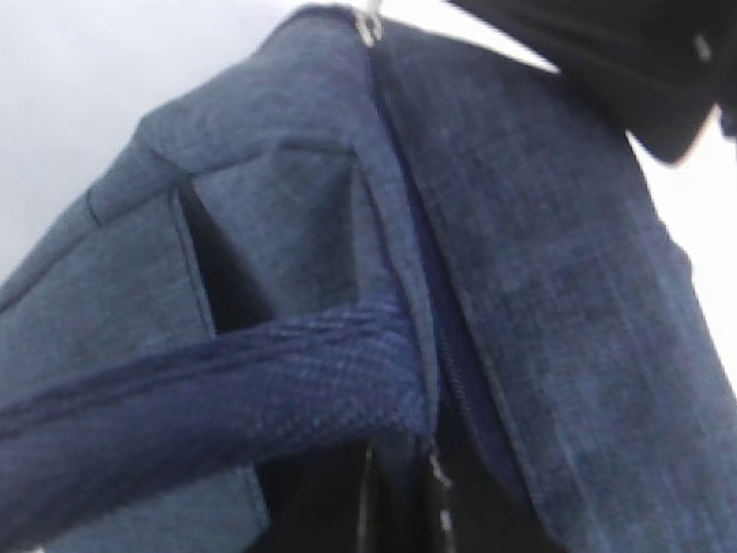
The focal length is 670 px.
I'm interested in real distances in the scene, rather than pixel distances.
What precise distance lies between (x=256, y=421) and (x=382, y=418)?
18 mm

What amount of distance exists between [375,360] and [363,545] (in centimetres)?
3.0

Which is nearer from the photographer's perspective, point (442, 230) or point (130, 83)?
point (442, 230)

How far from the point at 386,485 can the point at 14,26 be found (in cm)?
19.8

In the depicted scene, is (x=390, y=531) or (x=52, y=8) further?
(x=52, y=8)

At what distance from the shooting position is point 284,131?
124 mm

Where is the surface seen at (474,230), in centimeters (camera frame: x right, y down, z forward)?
(2.2, -1.0, 13.9)

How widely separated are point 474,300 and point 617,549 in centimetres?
5.5

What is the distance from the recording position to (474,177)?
0.466ft

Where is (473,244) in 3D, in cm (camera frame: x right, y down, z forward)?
(2.2, -0.7, 13.9)

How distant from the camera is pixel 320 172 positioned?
0.122 m

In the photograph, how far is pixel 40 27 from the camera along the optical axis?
8.61 inches

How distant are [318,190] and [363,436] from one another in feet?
0.153

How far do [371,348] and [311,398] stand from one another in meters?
0.012

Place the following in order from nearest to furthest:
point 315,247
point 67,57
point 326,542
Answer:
point 326,542 → point 315,247 → point 67,57

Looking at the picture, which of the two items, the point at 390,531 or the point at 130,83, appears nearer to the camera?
the point at 390,531

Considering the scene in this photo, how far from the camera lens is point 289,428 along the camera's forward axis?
9.4 centimetres

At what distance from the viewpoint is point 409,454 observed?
9.6cm

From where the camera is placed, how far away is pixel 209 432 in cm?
9.1

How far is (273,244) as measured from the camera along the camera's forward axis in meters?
0.126

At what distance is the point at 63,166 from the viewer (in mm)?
213

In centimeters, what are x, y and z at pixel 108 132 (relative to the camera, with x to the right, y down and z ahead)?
(-8.5, -4.7, 22.2)

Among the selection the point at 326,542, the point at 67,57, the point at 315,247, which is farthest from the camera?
the point at 67,57
